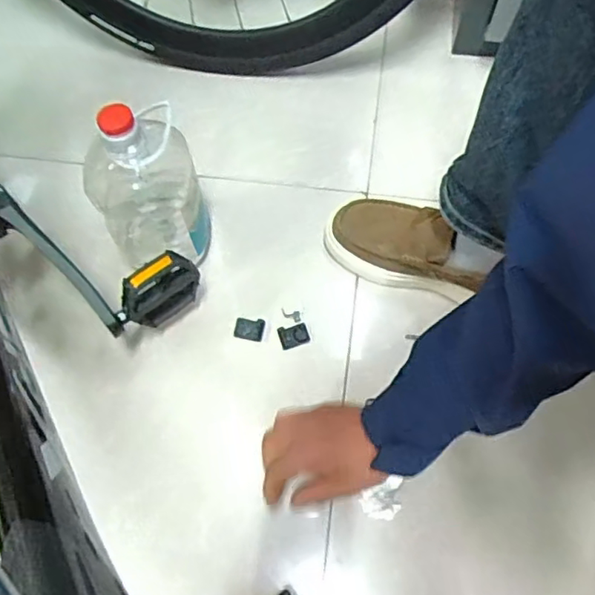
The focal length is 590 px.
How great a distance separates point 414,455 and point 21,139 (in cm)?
70.4

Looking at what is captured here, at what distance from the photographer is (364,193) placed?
0.811 meters

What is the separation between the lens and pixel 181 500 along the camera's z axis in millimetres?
646

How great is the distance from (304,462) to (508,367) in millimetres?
213

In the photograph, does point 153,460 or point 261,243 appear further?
point 261,243

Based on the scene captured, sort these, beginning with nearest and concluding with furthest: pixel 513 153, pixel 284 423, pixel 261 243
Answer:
1. pixel 513 153
2. pixel 284 423
3. pixel 261 243

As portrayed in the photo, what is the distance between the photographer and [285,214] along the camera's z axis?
2.625 feet

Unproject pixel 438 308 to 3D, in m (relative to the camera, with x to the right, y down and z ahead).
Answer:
(0.177, 0.014, 0.746)

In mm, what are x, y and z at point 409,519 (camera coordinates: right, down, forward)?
(120, 239, 639)

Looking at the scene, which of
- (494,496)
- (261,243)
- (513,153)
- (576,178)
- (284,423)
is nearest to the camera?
(576,178)

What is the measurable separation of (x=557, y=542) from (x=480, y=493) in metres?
0.088

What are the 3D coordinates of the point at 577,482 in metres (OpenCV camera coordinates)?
(0.311, 0.206, 0.659)

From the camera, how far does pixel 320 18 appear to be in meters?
0.779

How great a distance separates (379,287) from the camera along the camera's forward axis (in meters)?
0.751

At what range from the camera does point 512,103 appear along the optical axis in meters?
0.475

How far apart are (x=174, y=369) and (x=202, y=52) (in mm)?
468

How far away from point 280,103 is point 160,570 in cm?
63.5

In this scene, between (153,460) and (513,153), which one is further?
(153,460)

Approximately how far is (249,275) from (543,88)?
419 millimetres

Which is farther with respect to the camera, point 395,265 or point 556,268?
point 395,265

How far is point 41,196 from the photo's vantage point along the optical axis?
2.644 feet

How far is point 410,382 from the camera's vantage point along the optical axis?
1.693 feet

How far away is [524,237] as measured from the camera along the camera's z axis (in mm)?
421
